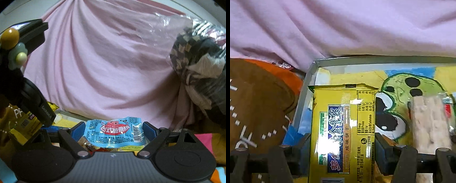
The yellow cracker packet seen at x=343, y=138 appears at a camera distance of five inches.
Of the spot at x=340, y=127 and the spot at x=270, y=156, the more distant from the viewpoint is the spot at x=340, y=127.
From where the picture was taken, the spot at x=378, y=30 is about ten inches away.
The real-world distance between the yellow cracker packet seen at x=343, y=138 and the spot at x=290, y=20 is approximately eight inches.
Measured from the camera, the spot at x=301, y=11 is eleven inches away.
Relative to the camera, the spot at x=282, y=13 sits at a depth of ten inches.
